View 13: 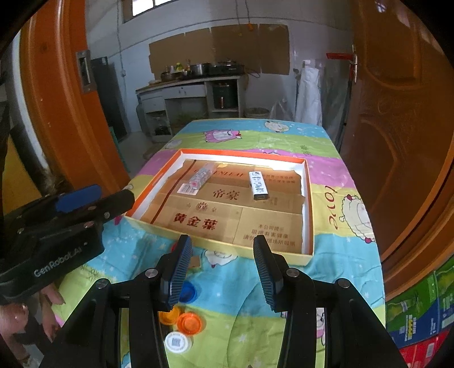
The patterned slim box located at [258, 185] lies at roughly 313 millimeters from the camera.
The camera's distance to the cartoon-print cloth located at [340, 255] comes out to 210 millimeters.
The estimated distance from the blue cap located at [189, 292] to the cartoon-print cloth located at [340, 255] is 225 millimeters.
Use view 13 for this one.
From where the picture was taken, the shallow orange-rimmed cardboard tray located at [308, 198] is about 274 millimeters away.
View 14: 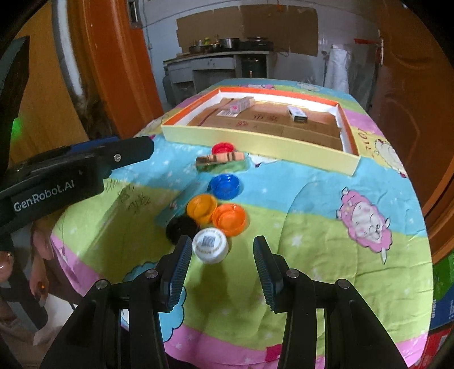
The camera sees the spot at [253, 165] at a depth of 216 millimeters.
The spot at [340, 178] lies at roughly 183 millimeters from the camera.
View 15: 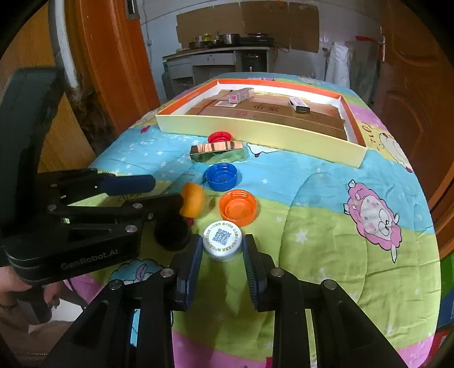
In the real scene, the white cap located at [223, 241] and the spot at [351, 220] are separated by 117 millimeters, point to point.
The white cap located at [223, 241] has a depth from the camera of 120 millimeters.
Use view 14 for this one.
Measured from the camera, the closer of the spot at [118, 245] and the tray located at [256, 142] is the spot at [118, 245].
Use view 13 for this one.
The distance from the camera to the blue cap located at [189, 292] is 199 millimeters.
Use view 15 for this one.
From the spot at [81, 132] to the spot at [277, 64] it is 2095 millimeters.
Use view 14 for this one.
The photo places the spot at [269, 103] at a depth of 357 millimeters.
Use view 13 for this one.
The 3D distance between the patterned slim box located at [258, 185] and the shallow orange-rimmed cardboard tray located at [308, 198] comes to 93 millimeters.
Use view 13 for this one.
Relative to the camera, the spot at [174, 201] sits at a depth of 322 millimeters.
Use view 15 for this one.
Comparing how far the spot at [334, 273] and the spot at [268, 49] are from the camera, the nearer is the spot at [334, 273].
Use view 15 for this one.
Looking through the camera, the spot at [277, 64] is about 1539 millimeters away.
